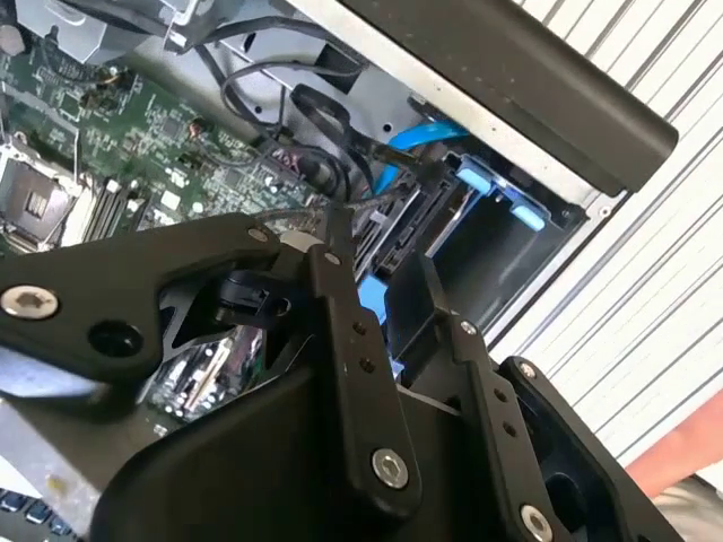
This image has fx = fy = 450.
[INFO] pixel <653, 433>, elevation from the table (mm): 0
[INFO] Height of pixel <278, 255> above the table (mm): 245
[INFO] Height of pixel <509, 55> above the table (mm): 150
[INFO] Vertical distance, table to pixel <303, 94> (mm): 117
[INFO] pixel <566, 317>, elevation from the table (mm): 0
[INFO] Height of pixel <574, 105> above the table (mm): 150
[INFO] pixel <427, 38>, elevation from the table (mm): 150
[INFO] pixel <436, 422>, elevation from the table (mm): 278
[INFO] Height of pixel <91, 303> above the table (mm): 290
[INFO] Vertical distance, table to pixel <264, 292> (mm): 255
